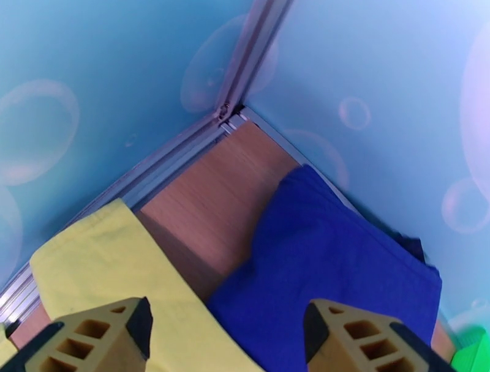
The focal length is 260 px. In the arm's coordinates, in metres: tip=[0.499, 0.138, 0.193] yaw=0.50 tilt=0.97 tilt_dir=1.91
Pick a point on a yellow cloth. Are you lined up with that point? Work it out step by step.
Yellow cloth: pixel (104, 260)
Going straight down, the gripper lands at: (196, 311)
Offset right in the image ≈ -0.098 m
Offset up in the image ≈ 0.044 m
Image right, in the arm's axes = (cos(yaw), sin(yaw)) = (cos(0.50), sin(0.50)) = (0.878, 0.479)
Image up, in the arm's axes = (-sin(yaw), cos(yaw)) = (-0.479, 0.878)
Move = offset right × image right + offset up × image up = -0.098 × (0.878, 0.479) + 0.044 × (-0.479, 0.878) = (-0.107, -0.008) m
Target = tip + move = (0.499, 0.138) + (-0.107, -0.008) = (0.392, 0.130) m
Distance to move = √((-0.107)² + (-0.008)²) = 0.107 m
Lined up (within 0.02 m)? 0.107 ≥ 0.02, so no
